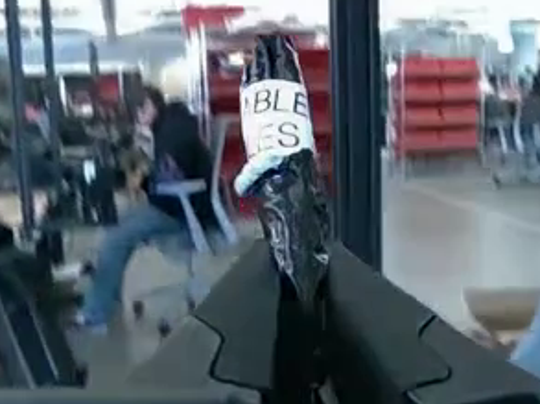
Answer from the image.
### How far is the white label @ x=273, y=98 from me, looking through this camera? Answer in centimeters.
9.2 cm

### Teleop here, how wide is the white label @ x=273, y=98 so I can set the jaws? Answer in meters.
0.010 m

